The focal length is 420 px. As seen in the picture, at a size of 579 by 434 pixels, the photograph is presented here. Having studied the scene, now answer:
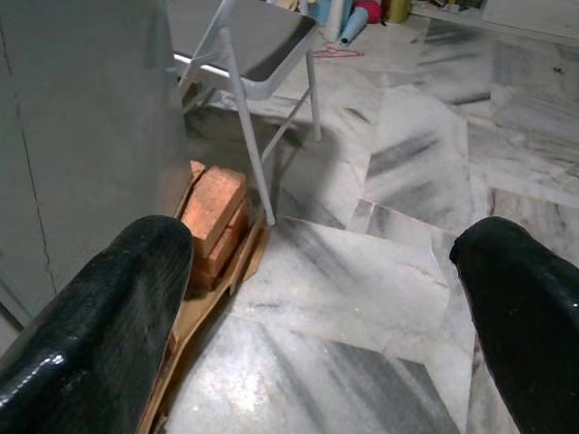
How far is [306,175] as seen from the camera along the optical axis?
1206 millimetres

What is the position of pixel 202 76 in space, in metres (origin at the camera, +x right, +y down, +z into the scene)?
(-0.173, -0.277, 0.829)

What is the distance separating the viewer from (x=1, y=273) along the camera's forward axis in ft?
1.292

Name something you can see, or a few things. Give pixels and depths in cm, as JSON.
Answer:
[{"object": "folding chair", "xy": [258, 48], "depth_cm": 88.5}]

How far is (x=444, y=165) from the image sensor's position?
1.294 m

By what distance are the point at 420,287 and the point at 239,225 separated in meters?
0.448

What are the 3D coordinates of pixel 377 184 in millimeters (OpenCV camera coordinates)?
(253, -94, 1209)

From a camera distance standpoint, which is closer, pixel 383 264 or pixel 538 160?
pixel 383 264

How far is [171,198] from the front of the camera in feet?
2.531

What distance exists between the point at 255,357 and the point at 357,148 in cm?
73.5

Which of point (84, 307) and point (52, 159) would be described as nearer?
point (84, 307)

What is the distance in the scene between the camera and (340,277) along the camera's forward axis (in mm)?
988

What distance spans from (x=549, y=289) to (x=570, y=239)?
128.8 cm

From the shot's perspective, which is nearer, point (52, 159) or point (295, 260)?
point (52, 159)

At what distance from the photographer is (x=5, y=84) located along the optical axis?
1.179 ft

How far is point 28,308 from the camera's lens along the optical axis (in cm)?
44.0

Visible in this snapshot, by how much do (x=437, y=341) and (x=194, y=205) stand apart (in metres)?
0.591

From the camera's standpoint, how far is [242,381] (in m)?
0.815
